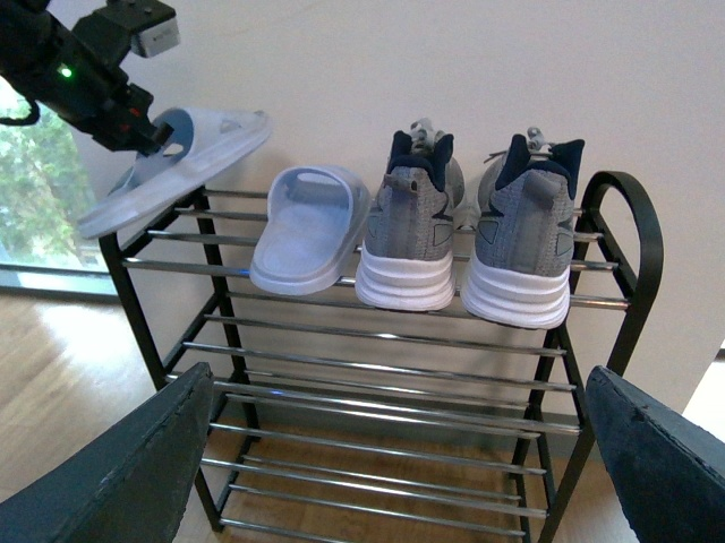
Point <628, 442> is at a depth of three inches.
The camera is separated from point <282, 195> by eighteen inches.
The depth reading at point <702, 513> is three inches.
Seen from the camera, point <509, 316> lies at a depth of thirteen inches.
